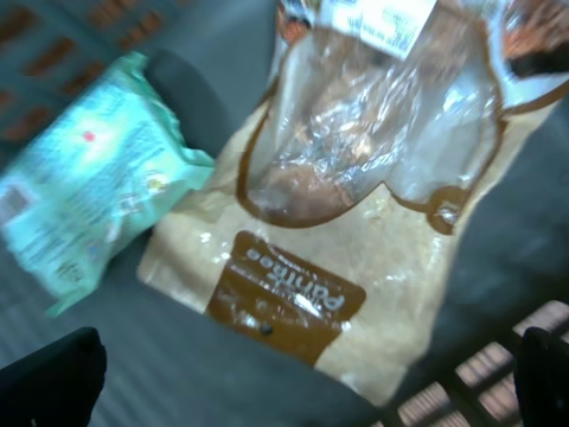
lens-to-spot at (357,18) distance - 187 millimeters
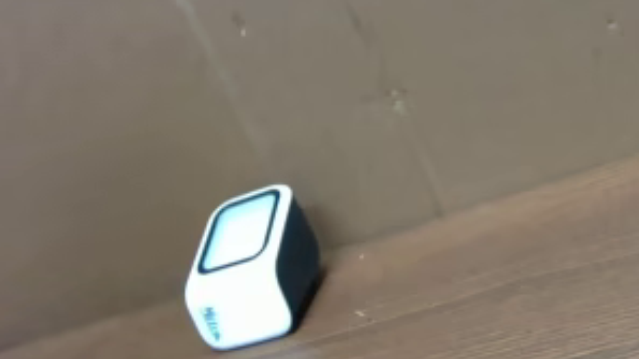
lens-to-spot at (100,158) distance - 756 millimeters
